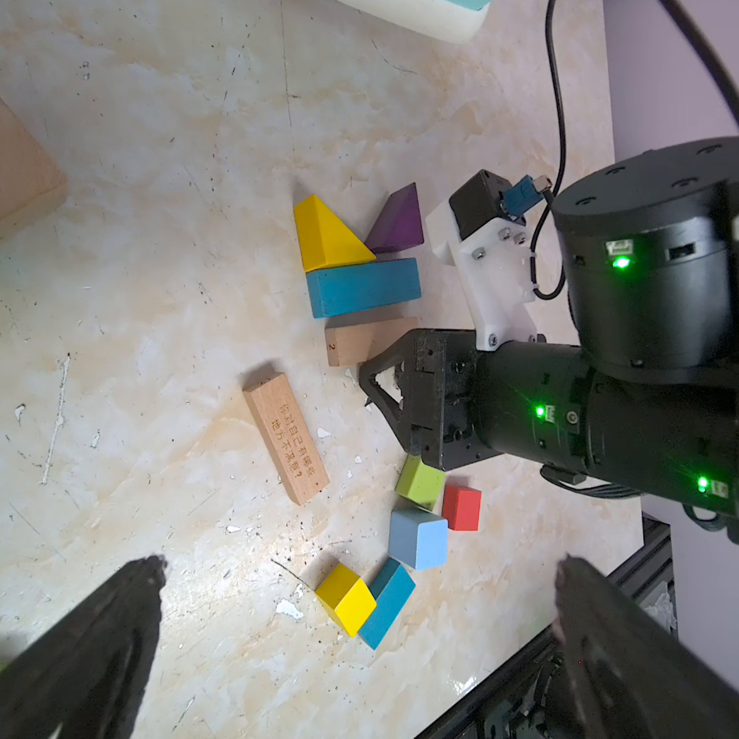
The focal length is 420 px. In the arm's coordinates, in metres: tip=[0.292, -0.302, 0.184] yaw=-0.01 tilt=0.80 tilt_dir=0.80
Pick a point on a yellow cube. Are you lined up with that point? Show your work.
Yellow cube: at (344, 593)
Going straight down, the gripper lands at: (174, 465)
Error right in the picture ≈ 0.100 m
Error up in the picture ≈ -0.083 m
Picture right, in the arm's axes = (cos(yaw), sin(yaw)) = (cos(-0.01), sin(-0.01)) = (1.000, -0.010)
Picture up, in the arm's axes = (-sin(yaw), cos(yaw)) = (0.010, 1.000)
Move = error right * picture right + error up * picture up = 0.100 * (1.000, -0.010) + (-0.083) * (0.010, 1.000) = (0.099, -0.084) m
Goal = tip + move = (0.292, -0.302) + (0.099, -0.084) = (0.391, -0.386) m
Length of the move = sqrt(0.099^2 + (-0.084)^2) = 0.130 m
Lined up (within 0.02 m)? 0.130 >= 0.02, so no
